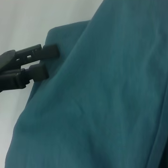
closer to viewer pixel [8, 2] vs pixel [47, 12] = Pixel [47, 12].
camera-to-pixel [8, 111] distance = 51.7 cm.
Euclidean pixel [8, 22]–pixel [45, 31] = 23.1 cm.
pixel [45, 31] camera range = 50.4 cm.
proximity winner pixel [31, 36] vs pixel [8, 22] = Pixel [31, 36].
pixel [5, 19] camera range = 72.3 cm.
